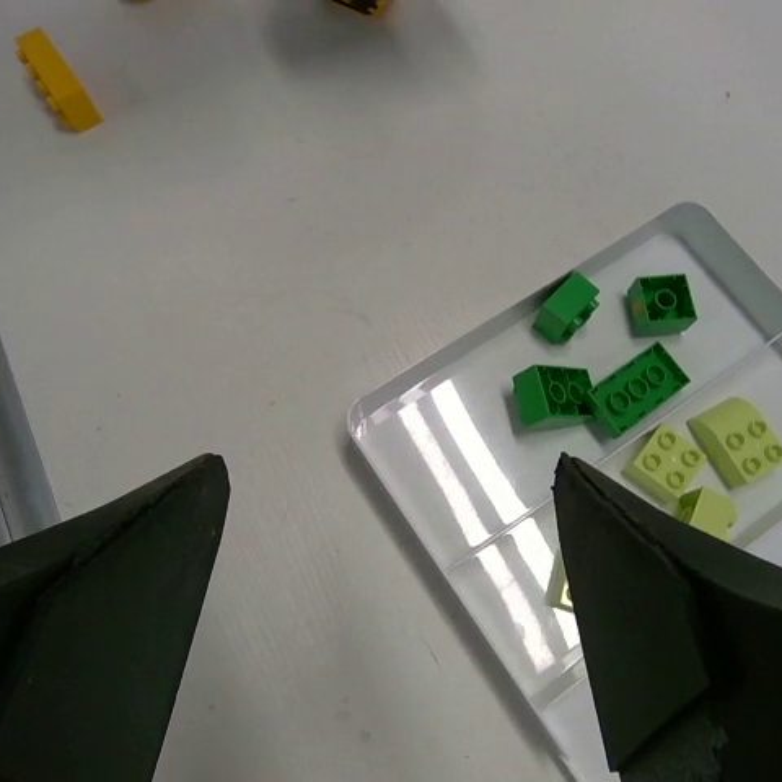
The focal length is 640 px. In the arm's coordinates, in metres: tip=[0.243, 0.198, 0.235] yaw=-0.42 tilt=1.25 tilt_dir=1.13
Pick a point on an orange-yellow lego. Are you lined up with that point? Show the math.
Orange-yellow lego: at (64, 93)
Going straight down, the gripper lands at: (385, 569)
Gap right in the picture ~ -0.219 m
Gap up in the picture ~ 0.297 m
Picture right, in the arm's axes = (cos(yaw), sin(yaw)) = (cos(-0.42), sin(-0.42)) = (0.913, -0.408)
Picture up, in the arm's axes = (-sin(yaw), cos(yaw)) = (0.408, 0.913)
Move = gap right * picture right + gap up * picture up = -0.219 * (0.913, -0.408) + 0.297 * (0.408, 0.913) = (-0.079, 0.361) m
Target = tip + move = (0.243, 0.198) + (-0.079, 0.361) = (0.164, 0.559) m
Length of the move = sqrt((-0.079)**2 + 0.361**2) = 0.370 m
Lined up (within 0.02 m)? 0.370 >= 0.02, so no
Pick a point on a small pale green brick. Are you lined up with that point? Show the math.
Small pale green brick: at (704, 509)
Going straight down, the gripper lands at: (385, 569)
Gap right in the picture ~ 0.170 m
Gap up in the picture ~ 0.030 m
Picture right, in the arm's axes = (cos(yaw), sin(yaw)) = (cos(-0.42), sin(-0.42)) = (0.913, -0.408)
Picture up, in the arm's axes = (-sin(yaw), cos(yaw)) = (0.408, 0.913)
Move = gap right * picture right + gap up * picture up = 0.170 * (0.913, -0.408) + 0.030 * (0.408, 0.913) = (0.167, -0.042) m
Target = tip + move = (0.243, 0.198) + (0.167, -0.042) = (0.410, 0.156) m
Length of the move = sqrt(0.167**2 + (-0.042)**2) = 0.172 m
Lined up (within 0.02 m)? 0.172 >= 0.02, so no
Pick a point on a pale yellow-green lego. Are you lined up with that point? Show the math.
Pale yellow-green lego: at (668, 463)
Going straight down, the gripper lands at: (385, 569)
Gap right in the picture ~ 0.158 m
Gap up in the picture ~ 0.058 m
Picture right, in the arm's axes = (cos(yaw), sin(yaw)) = (cos(-0.42), sin(-0.42)) = (0.913, -0.408)
Picture up, in the arm's axes = (-sin(yaw), cos(yaw)) = (0.408, 0.913)
Move = gap right * picture right + gap up * picture up = 0.158 * (0.913, -0.408) + 0.058 * (0.408, 0.913) = (0.168, -0.012) m
Target = tip + move = (0.243, 0.198) + (0.168, -0.012) = (0.411, 0.186) m
Length of the move = sqrt(0.168**2 + (-0.012)**2) = 0.168 m
Lined up (within 0.02 m)? 0.168 >= 0.02, so no
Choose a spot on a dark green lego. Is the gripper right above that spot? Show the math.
Dark green lego: at (662, 305)
Going straight down, the gripper lands at: (385, 569)
Gap right in the picture ~ 0.171 m
Gap up in the picture ~ 0.162 m
Picture right, in the arm's axes = (cos(yaw), sin(yaw)) = (cos(-0.42), sin(-0.42)) = (0.913, -0.408)
Picture up, in the arm's axes = (-sin(yaw), cos(yaw)) = (0.408, 0.913)
Move = gap right * picture right + gap up * picture up = 0.171 * (0.913, -0.408) + 0.162 * (0.408, 0.913) = (0.222, 0.078) m
Target = tip + move = (0.243, 0.198) + (0.222, 0.078) = (0.465, 0.276) m
Length of the move = sqrt(0.222**2 + 0.078**2) = 0.235 m
Lined up (within 0.02 m)? 0.235 >= 0.02, so no
